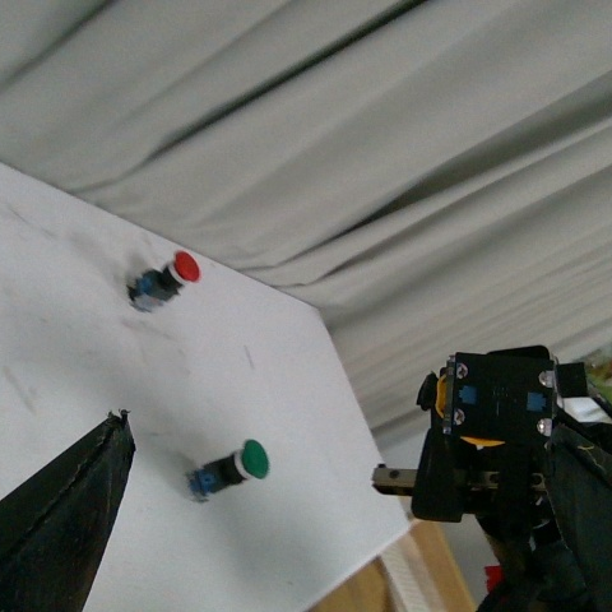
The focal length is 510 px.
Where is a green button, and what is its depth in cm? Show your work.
Pixel: (255, 459)
Edge pixels: (255, 440), (255, 477)
Size in the image = 477 − 440 = 37 px
Physical size ≈ 3.5 cm
Depth = focal length × physical size / size in the image = 510 × 3.5 / 37 = 48.2 cm
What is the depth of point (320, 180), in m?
0.653
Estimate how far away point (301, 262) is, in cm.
82.8
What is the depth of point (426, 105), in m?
0.579
